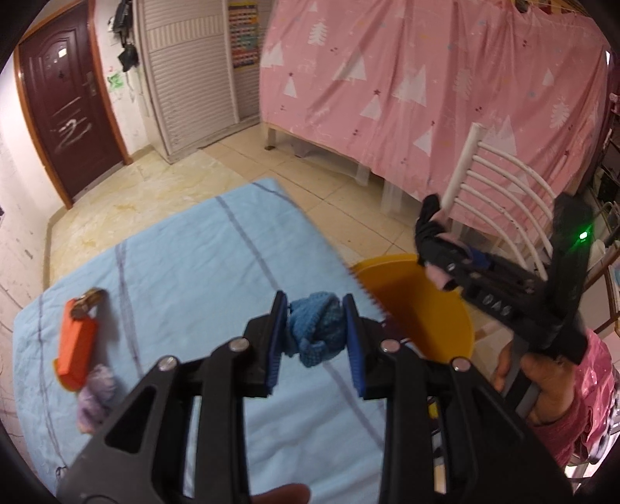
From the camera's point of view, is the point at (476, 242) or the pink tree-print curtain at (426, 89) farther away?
The point at (476, 242).

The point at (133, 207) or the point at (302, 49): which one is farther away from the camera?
The point at (133, 207).

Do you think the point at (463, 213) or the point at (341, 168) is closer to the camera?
The point at (463, 213).

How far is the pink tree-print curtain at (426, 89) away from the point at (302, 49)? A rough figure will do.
80 centimetres.

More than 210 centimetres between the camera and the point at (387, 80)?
Nope.

